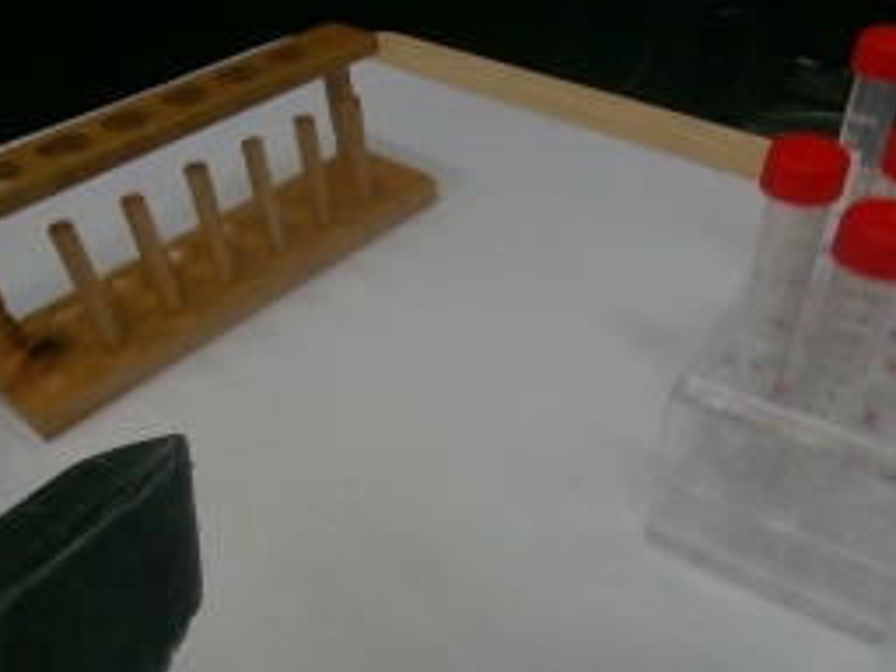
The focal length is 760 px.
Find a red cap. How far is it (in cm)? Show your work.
Location: (806, 162)
Edge pixels: (764, 169), (848, 169)
Size in the image = 848 - 764 = 84 px
Physical size ≈ 2.0 cm
Distance from the camera = focal length * physical size / size in the image = 760 * 2.0 / 84 = 18.1 cm
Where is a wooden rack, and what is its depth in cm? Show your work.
Location: (64, 358)
Edge pixels: (111, 110), (205, 337)
Size in the image = sqrt((205 - 111)^2 + (337 - 110)^2) = 246 px
Physical size ≈ 10.4 cm
Distance from the camera = focal length * physical size / size in the image = 760 * 10.4 / 246 = 32.1 cm
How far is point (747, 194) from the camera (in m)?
0.429
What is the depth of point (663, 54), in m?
1.520
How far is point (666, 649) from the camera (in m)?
0.236
